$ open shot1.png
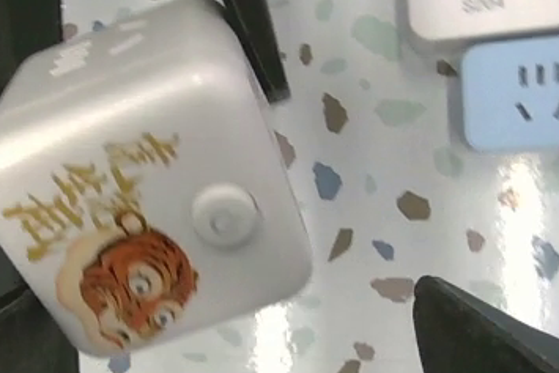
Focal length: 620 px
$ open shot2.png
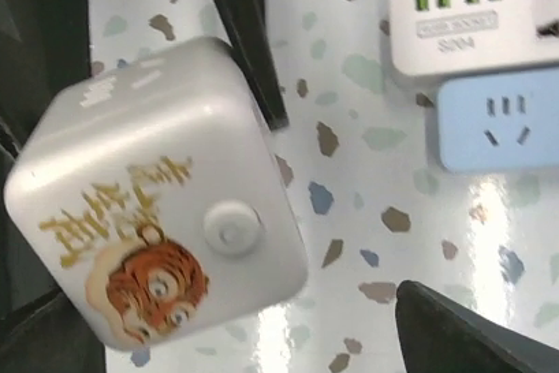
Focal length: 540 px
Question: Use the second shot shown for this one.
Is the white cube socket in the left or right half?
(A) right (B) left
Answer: (B) left

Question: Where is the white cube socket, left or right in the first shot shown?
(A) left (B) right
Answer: (A) left

